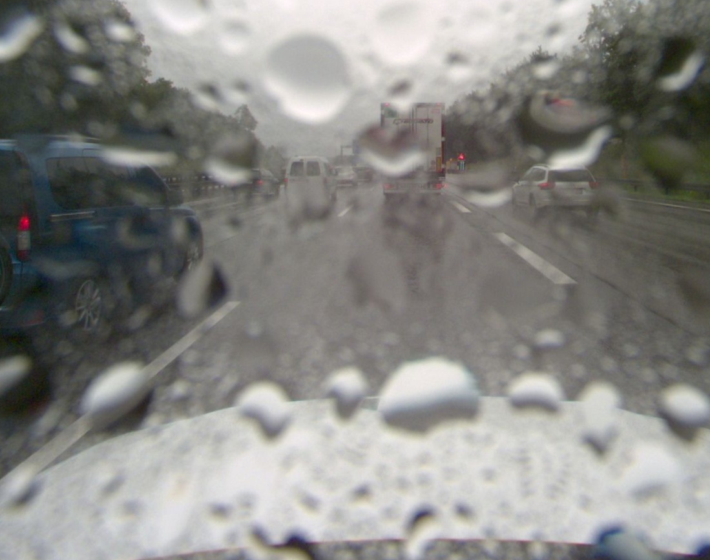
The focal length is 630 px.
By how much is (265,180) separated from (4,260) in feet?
84.7

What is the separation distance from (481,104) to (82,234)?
20513 mm

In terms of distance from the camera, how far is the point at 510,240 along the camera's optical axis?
12.1 metres

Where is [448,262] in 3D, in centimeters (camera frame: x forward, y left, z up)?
(2502, -378, 76)

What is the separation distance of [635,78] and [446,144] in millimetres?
19611

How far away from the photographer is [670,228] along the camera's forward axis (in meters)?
13.7

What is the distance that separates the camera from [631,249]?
412 inches

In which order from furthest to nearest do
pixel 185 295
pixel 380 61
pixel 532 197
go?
pixel 380 61 → pixel 532 197 → pixel 185 295

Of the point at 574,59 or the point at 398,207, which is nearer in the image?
the point at 398,207

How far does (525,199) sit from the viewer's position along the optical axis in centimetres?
1801

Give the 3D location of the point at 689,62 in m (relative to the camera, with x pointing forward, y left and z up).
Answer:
(34.86, -20.38, 12.87)

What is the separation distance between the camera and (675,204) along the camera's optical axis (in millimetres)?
21585

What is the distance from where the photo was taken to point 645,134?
5386 cm

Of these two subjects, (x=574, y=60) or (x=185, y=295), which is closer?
(x=185, y=295)

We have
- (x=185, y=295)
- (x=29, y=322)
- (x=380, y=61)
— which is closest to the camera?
(x=29, y=322)

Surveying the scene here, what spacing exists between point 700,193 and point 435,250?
10.7 metres

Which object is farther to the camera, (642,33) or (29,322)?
(642,33)

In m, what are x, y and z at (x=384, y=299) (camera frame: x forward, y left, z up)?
(25.17, -1.24, -0.65)

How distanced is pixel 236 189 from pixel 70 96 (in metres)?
59.7

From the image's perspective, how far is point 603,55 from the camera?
49.4 m

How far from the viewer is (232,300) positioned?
291 inches

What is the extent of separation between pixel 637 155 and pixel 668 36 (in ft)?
29.8

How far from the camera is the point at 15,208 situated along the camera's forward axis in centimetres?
452
